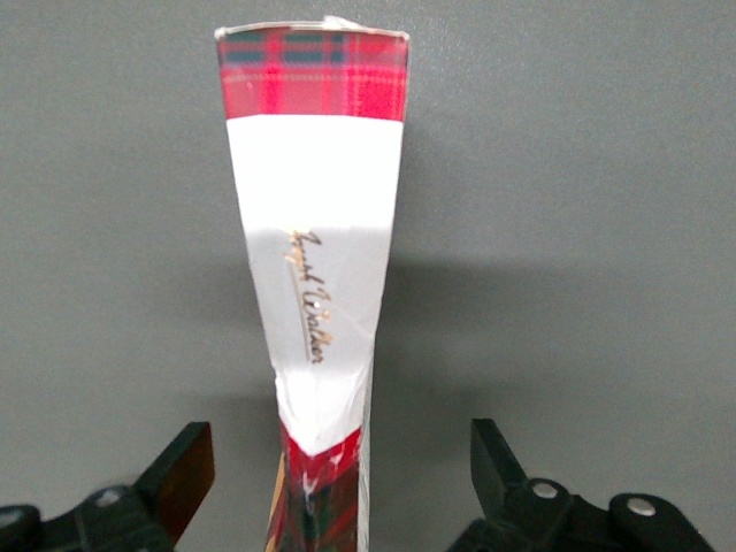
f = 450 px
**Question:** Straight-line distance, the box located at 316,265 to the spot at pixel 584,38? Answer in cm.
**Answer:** approximately 16 centimetres

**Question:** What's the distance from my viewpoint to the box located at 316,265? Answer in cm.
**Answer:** approximately 10 centimetres

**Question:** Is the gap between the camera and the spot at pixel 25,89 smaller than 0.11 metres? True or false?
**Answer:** false

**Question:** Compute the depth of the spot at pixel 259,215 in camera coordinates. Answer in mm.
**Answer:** approximately 99 millimetres

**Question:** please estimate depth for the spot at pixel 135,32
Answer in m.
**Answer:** approximately 0.19 metres

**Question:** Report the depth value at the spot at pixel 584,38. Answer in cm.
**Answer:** approximately 18 centimetres

